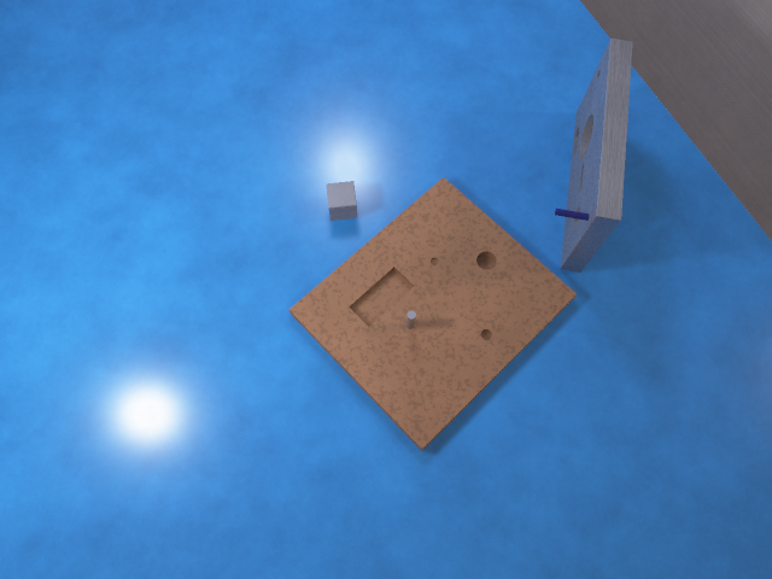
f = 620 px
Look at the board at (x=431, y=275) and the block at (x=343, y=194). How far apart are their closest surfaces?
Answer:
32 millimetres
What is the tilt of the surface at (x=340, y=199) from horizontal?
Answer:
1°
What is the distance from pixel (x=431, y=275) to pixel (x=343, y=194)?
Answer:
122 millimetres
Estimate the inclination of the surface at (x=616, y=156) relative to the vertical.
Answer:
90°
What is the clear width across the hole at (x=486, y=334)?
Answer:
11 millimetres
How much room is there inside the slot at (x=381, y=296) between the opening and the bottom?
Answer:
7 millimetres
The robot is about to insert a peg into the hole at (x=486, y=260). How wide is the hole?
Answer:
20 millimetres
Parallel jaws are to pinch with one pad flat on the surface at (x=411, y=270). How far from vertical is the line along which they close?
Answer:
1°
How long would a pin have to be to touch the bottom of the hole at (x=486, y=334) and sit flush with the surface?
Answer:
5 millimetres
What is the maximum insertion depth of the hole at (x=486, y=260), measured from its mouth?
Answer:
10 millimetres
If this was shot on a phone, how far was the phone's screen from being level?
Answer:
21°
